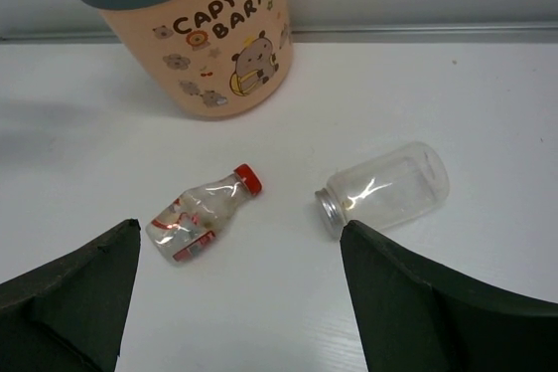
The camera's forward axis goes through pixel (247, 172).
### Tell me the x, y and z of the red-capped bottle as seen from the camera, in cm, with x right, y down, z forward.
(-5.0, 5.4, 46.8)

